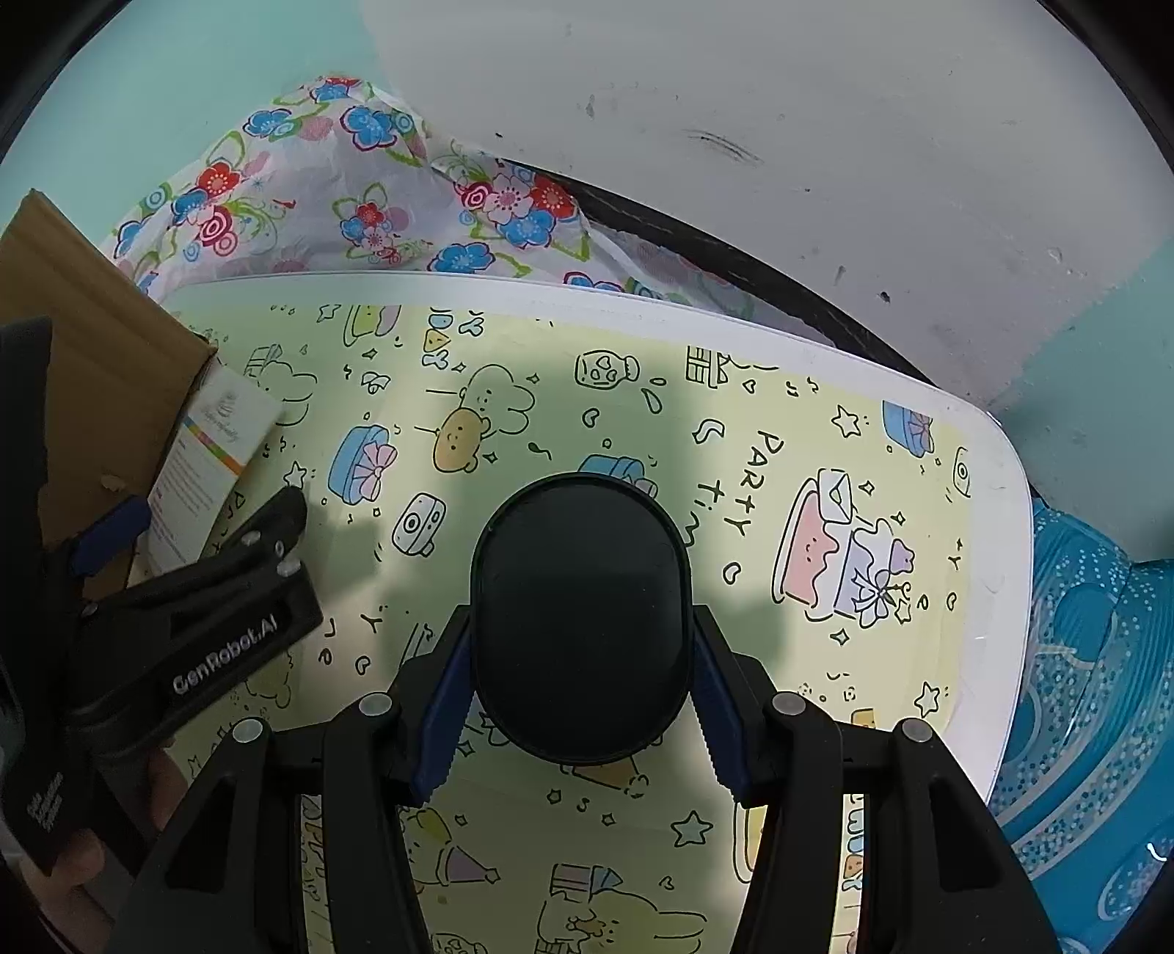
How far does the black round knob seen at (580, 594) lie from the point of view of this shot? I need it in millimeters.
112

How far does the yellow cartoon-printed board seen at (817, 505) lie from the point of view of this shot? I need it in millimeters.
154

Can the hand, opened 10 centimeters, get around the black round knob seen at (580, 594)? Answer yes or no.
yes

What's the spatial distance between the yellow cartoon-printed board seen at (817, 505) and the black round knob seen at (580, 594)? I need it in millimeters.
101

